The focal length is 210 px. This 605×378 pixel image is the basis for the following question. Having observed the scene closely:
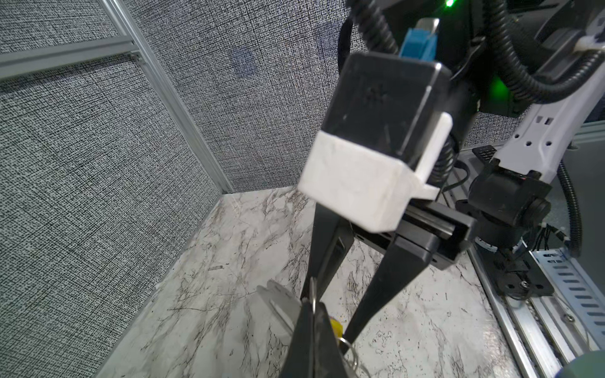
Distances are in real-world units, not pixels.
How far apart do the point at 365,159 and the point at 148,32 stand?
779 millimetres

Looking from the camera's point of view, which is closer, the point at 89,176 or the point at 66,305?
the point at 66,305

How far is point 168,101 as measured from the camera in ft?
2.127

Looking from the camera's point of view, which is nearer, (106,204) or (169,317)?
(169,317)

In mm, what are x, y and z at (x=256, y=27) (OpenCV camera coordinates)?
(-133, -380, 514)

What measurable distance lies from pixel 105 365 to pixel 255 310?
12.57 inches

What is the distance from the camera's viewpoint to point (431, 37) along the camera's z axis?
7.0 centimetres

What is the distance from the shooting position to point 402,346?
0.317 metres

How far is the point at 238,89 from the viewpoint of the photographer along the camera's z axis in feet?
2.013

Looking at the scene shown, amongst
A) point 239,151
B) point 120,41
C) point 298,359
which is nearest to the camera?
point 298,359

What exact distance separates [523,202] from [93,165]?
80.7 cm

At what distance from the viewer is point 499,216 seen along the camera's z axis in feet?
1.026

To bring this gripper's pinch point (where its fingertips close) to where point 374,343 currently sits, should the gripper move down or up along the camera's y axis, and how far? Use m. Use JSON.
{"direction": "down", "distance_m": 0.166}

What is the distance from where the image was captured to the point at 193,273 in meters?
0.539

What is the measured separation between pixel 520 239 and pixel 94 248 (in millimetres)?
843

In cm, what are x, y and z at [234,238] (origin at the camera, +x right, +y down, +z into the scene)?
(-21.4, 11.6, 59.3)

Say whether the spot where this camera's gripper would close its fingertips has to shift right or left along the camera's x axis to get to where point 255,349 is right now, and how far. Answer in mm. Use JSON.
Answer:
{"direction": "left", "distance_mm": 97}

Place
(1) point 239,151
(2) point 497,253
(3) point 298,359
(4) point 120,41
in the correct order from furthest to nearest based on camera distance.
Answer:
(1) point 239,151 → (4) point 120,41 → (2) point 497,253 → (3) point 298,359

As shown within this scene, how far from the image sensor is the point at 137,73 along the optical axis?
578mm

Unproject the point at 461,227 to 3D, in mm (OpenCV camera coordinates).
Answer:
(83, 17, 117)

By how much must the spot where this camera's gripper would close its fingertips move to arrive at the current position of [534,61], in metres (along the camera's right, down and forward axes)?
(0.139, -0.128, 0.037)

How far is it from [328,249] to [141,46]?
757mm

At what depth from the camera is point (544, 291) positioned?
1.011ft

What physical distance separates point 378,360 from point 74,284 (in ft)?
1.964

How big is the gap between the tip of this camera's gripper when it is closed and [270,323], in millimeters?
355

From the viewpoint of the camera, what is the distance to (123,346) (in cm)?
44.4
